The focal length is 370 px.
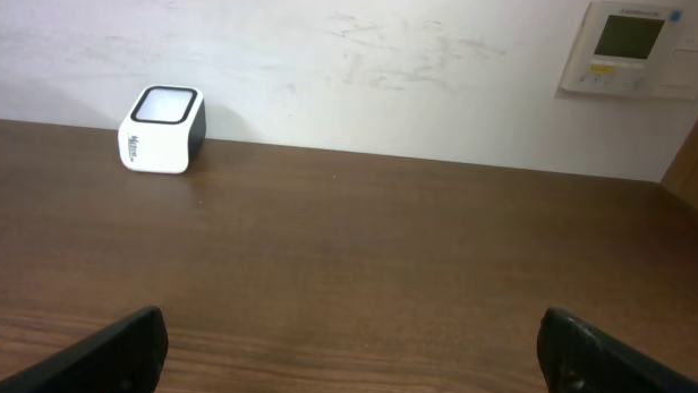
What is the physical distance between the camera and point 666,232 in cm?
50.5

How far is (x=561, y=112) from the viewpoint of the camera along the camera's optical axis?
60.0 cm

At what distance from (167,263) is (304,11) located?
1.283ft

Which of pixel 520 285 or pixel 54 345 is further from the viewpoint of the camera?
pixel 520 285

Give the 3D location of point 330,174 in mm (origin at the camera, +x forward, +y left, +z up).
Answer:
(547, 28, 32)

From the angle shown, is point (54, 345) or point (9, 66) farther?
point (9, 66)

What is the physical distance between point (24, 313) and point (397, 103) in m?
0.513

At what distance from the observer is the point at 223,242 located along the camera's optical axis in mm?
385

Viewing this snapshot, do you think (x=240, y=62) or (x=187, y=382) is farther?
(x=240, y=62)

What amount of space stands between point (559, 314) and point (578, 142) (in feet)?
2.132

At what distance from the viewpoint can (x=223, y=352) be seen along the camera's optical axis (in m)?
0.274

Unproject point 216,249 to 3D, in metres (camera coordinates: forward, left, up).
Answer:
(0.375, 0.135, -0.054)

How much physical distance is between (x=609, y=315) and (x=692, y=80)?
0.468 metres

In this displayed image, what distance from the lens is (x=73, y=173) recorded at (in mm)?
473

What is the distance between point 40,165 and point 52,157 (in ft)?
0.085

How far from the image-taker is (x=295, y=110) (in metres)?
0.598

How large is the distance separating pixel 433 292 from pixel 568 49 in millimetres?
450

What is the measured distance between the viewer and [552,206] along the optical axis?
535mm

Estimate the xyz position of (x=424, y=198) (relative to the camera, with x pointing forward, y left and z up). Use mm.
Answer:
(514, -105, -3)

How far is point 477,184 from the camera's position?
22.74 inches

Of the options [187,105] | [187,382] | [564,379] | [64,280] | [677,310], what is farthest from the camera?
[187,105]

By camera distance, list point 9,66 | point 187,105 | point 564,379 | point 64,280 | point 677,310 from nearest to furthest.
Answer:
point 564,379 → point 64,280 → point 677,310 → point 187,105 → point 9,66

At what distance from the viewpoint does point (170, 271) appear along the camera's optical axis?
0.341 meters
